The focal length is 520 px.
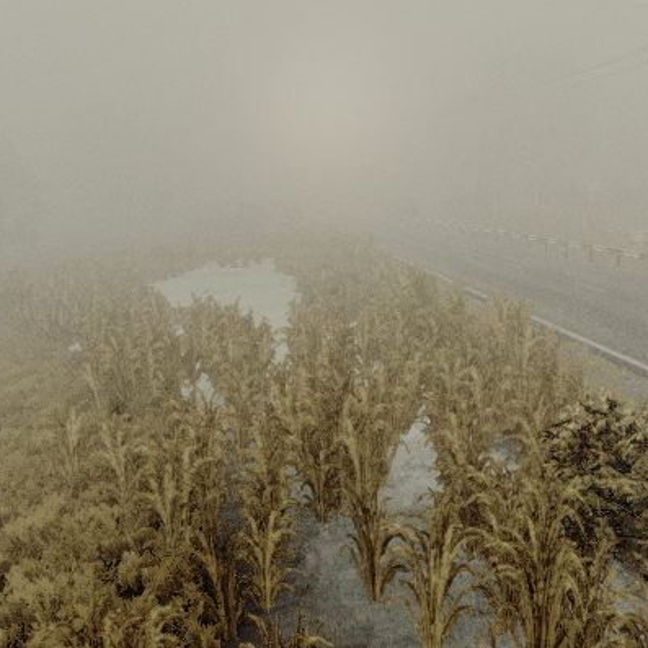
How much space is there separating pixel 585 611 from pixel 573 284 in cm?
1716

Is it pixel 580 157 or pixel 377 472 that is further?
pixel 580 157

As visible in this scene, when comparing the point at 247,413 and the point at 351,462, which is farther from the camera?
the point at 247,413

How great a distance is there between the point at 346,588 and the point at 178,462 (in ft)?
8.66

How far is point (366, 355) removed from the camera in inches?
514

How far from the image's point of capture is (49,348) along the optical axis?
1608 cm

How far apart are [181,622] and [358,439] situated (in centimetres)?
314

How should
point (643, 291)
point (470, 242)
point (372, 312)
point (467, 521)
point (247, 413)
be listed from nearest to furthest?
point (467, 521) → point (247, 413) → point (372, 312) → point (643, 291) → point (470, 242)

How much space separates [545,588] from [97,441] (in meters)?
8.32

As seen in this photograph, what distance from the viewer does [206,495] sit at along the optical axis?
756 cm

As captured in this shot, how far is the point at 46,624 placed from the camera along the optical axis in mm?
5970

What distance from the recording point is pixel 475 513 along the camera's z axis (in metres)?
6.76

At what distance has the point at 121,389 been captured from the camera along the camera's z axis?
1205 cm

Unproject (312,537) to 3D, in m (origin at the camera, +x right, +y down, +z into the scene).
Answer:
(-0.16, 3.02, 7.49)

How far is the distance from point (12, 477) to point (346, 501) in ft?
18.1

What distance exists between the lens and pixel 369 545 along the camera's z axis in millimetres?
6055

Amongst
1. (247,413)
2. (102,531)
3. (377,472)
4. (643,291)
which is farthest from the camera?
(643,291)

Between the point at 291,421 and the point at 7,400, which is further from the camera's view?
the point at 7,400

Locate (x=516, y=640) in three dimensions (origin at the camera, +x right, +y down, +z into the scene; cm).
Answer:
(180, 296, 498)
